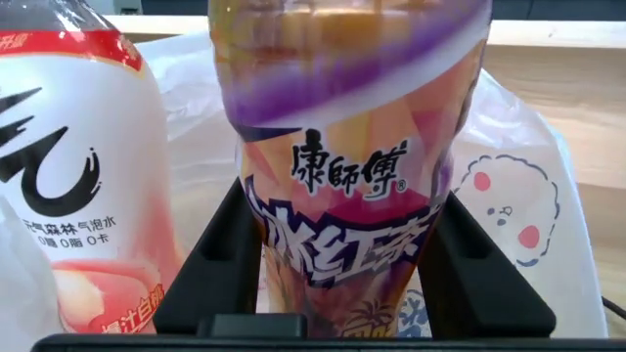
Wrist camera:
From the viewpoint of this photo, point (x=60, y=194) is 10.8 centimeters away.
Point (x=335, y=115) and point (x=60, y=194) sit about 10.3 centimeters from each other.
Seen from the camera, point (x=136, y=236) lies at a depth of 13.2 centimeters.
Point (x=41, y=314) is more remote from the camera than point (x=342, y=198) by 7.0 centimeters.
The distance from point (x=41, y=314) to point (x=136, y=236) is 6.1 centimeters.
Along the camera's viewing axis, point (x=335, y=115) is 6.2 centimeters out.
